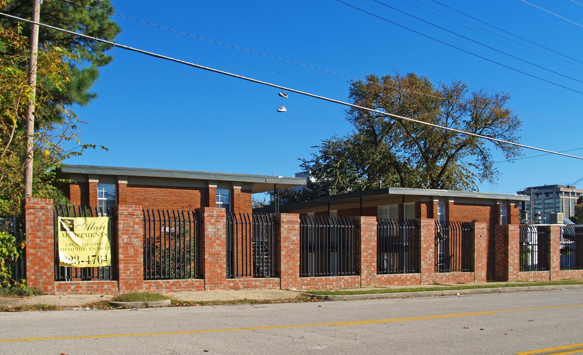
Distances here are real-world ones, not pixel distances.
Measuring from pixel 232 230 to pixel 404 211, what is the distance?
13280mm

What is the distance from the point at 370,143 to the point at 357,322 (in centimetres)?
3516

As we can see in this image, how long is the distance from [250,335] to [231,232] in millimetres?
7329

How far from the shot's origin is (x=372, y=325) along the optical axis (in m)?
10.2

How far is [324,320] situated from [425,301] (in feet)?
17.7

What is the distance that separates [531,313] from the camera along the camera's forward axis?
12.5 m

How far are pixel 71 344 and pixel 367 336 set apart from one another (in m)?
4.48

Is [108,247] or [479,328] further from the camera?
[108,247]

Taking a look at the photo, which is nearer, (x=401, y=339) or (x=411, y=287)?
(x=401, y=339)

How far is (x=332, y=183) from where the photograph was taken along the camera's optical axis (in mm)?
47750

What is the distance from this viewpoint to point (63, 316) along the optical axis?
10688 millimetres

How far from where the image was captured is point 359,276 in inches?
715

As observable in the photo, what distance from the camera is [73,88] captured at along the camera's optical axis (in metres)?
18.7

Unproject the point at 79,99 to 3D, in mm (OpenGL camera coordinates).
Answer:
(-7288, 2669, -19141)

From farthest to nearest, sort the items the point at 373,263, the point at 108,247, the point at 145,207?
the point at 145,207
the point at 373,263
the point at 108,247

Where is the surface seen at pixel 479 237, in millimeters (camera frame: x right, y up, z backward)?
(7299, -2321, -21578)

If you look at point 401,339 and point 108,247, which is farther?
point 108,247

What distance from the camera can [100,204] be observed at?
860 inches

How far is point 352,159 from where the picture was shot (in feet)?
152

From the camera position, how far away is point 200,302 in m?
13.6

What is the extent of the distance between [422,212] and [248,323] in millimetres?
20095

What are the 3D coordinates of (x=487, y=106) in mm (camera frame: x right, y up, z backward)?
(14350, 5210, -40719)

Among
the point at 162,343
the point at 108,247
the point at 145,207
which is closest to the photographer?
the point at 162,343
